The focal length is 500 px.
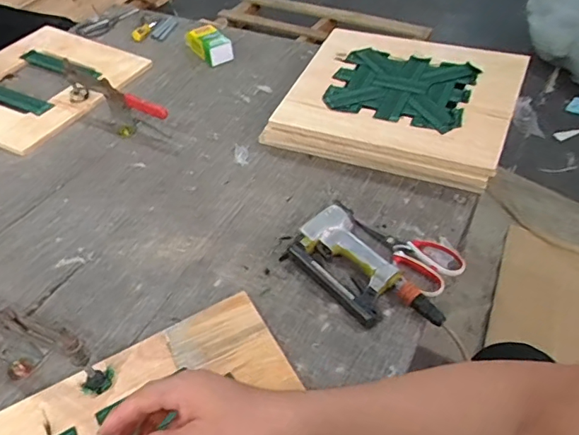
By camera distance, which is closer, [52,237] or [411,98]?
[52,237]

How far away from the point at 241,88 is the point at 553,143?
107.8cm

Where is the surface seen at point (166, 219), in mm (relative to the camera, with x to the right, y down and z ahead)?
(-218, 4, 879)

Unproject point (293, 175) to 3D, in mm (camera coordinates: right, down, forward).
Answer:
(7, -80, 940)

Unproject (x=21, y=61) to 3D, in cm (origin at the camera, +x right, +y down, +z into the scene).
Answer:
(-69.0, -40.2, 126.9)

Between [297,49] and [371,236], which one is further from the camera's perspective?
[297,49]

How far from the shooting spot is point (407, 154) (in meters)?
0.875

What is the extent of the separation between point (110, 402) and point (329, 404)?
345 mm

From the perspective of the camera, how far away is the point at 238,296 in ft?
2.431

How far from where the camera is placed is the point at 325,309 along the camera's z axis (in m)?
0.736

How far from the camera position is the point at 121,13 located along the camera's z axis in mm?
1508

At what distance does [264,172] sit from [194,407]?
1.900ft

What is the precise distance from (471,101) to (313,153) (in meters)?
0.312

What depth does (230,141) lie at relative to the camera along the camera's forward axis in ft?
3.378

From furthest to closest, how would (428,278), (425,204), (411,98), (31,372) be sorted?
(411,98) > (425,204) > (428,278) > (31,372)

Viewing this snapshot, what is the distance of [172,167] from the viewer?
3.239ft

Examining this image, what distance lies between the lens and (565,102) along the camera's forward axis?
186.3cm

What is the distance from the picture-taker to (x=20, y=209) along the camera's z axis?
3.038 feet

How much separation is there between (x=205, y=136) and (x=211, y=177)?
134 millimetres

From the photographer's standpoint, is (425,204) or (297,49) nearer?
(425,204)

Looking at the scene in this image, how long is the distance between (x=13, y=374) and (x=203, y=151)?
52.8 cm

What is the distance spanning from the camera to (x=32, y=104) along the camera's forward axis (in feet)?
3.682

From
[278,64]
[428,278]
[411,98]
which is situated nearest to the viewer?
[428,278]
